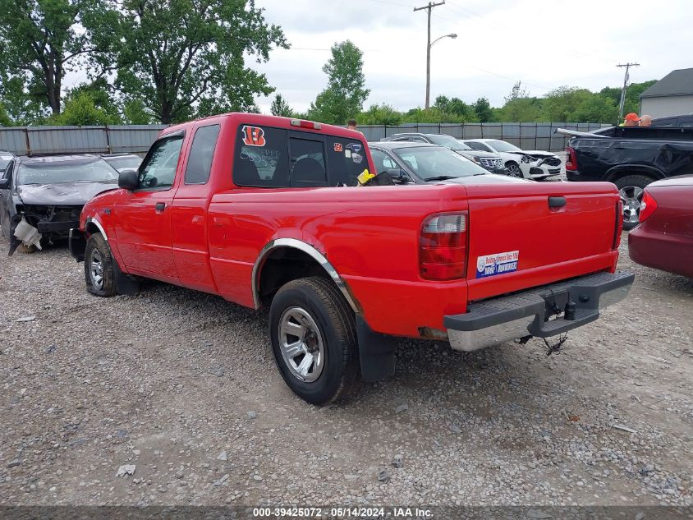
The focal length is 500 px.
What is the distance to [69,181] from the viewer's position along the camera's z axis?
350 inches

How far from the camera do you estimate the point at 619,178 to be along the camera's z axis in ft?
26.4

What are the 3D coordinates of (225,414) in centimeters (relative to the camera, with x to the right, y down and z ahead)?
(-77, 98, 316)

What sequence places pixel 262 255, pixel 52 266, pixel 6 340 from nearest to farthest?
pixel 262 255 < pixel 6 340 < pixel 52 266

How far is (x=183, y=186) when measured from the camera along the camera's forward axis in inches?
163

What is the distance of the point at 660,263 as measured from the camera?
497 centimetres

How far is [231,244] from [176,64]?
3833 cm

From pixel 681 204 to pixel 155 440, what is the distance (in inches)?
196

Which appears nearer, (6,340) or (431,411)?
(431,411)

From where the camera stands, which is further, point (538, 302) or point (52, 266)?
point (52, 266)

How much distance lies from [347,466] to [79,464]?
146cm

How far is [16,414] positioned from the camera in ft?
10.5

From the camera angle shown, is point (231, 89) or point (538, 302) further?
point (231, 89)

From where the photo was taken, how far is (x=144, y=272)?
4.95 m

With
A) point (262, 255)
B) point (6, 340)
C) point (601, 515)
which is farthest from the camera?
point (6, 340)

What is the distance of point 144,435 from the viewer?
295cm

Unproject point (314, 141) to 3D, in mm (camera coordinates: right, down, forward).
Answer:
(-277, -1036, 4344)

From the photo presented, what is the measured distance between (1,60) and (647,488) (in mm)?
43176

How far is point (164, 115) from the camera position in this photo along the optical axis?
1498 inches

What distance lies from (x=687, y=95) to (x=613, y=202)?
65641 millimetres

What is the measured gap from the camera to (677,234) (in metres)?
4.79

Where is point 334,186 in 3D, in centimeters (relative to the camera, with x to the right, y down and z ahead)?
(-11, -67, 452)

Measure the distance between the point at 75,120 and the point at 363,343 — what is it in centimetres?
2688
